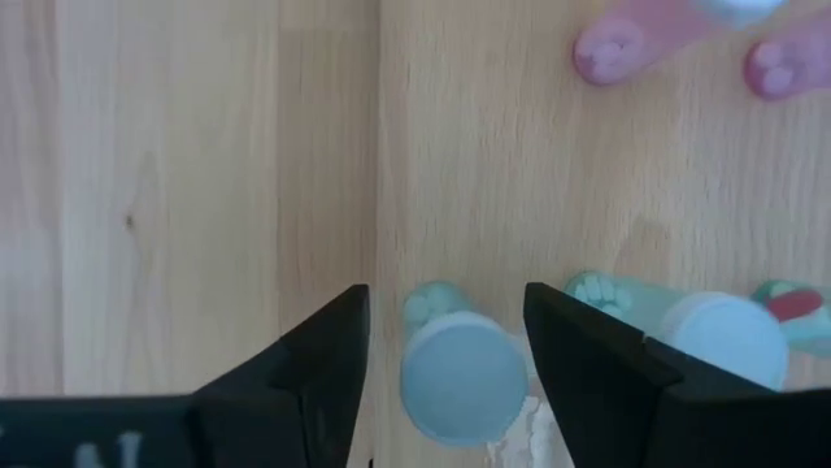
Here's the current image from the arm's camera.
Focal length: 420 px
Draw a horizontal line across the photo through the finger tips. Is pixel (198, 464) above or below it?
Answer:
Below.
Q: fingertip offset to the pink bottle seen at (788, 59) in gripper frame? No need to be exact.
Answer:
Right 11cm / up 6cm / forward 5cm.
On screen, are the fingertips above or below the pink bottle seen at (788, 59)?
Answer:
Below.
